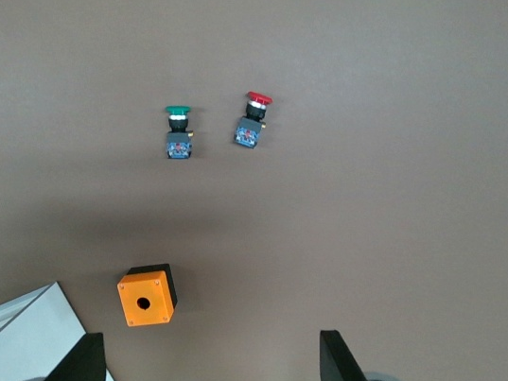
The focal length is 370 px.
Prompt: How far do the arm's fingertips sit from the orange box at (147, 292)?
Response: I estimate 44.5 cm.

